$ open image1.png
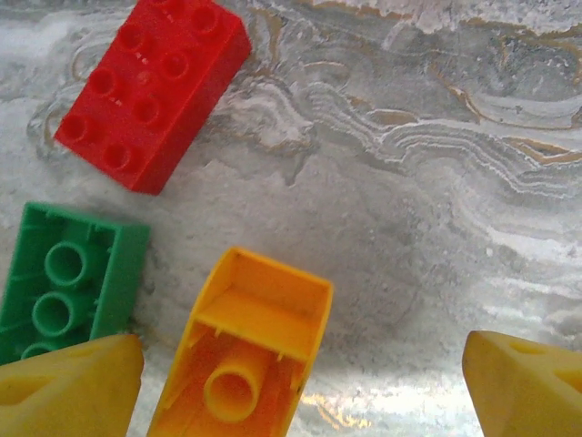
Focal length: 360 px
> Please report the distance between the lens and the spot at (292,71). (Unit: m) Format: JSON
{"value_m": 0.126}
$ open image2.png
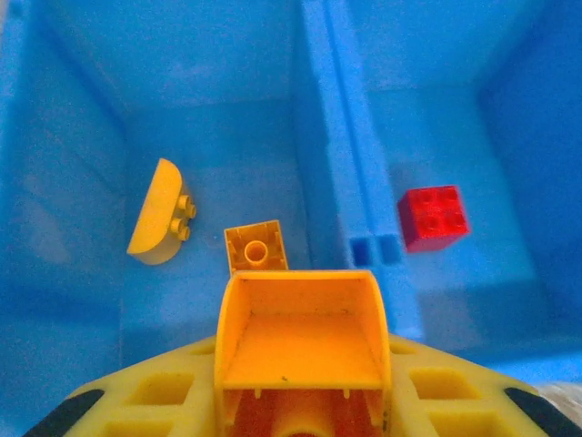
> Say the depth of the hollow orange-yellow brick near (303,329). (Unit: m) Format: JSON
{"value_m": 0.083}
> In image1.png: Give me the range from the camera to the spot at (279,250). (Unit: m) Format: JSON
{"value_m": 0.126}
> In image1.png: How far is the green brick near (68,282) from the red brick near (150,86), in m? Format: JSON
{"value_m": 0.065}
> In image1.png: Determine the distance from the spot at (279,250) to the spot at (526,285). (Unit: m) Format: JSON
{"value_m": 0.086}
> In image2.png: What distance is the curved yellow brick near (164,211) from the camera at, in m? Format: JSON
{"value_m": 0.217}
